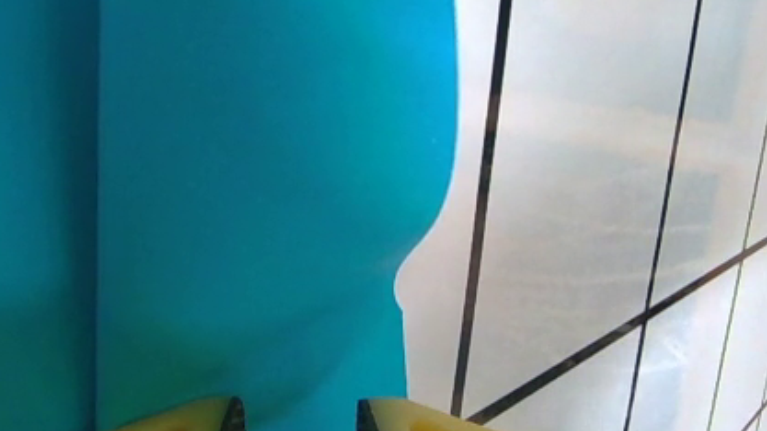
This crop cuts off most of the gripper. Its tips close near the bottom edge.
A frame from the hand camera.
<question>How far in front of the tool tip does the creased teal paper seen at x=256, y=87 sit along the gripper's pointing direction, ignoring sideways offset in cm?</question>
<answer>Approximately 1.1cm.</answer>
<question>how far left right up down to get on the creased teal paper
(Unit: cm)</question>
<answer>0.5cm left; 4.3cm up.</answer>
